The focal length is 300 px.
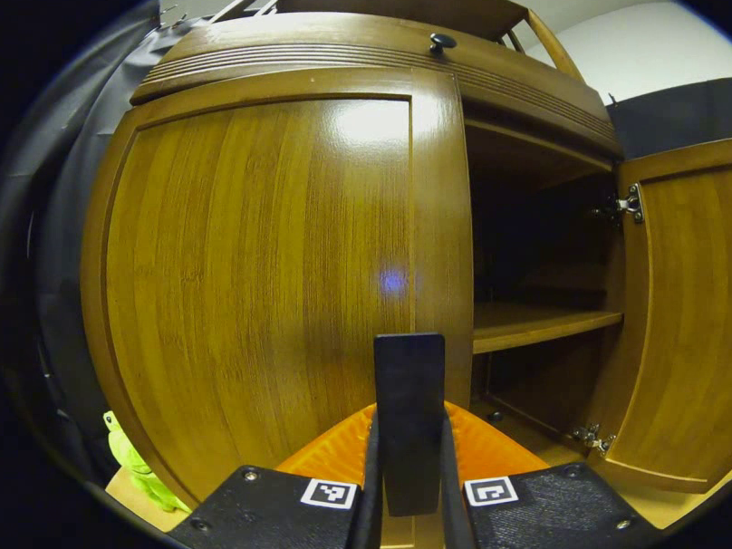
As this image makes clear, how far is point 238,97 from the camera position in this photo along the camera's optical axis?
0.139 m

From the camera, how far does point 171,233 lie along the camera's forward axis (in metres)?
0.144

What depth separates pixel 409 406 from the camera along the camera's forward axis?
111 mm

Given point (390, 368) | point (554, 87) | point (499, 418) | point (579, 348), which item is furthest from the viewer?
point (499, 418)

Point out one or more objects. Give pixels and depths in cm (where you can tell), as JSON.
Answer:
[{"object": "black upright handle", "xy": [409, 378], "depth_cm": 11.3}, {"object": "dark knob", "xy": [442, 41]}]

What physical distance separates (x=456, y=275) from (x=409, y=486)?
12.8 centimetres

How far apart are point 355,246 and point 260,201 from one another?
61mm

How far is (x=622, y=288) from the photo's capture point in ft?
0.817

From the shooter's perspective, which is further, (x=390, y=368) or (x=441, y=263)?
(x=441, y=263)

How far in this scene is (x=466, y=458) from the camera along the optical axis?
75mm

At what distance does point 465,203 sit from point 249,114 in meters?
0.146

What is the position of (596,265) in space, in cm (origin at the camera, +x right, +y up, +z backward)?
(30.2, 1.3, -29.4)

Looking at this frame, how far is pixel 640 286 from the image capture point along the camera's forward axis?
0.221 metres

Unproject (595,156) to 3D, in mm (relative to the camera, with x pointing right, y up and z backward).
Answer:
(260, 160, -231)

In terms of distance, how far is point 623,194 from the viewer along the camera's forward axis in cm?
23.5

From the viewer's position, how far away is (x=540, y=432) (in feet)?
1.259

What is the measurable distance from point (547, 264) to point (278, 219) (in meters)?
0.413

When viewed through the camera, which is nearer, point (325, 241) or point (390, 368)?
point (390, 368)
